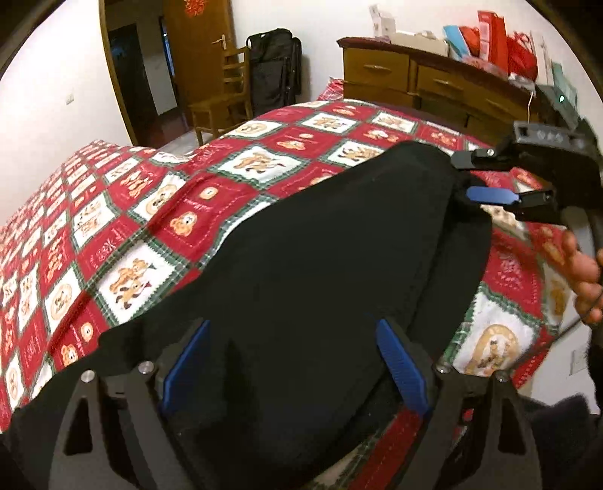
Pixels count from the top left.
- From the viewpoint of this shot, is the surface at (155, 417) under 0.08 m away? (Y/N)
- Y.
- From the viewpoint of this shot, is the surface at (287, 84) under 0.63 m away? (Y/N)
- N.
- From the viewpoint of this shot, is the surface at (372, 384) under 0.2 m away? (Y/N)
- Y.
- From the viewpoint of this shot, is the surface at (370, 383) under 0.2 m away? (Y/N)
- Y.
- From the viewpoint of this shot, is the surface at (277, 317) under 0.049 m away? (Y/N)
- N.
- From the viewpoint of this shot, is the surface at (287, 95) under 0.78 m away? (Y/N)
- N.
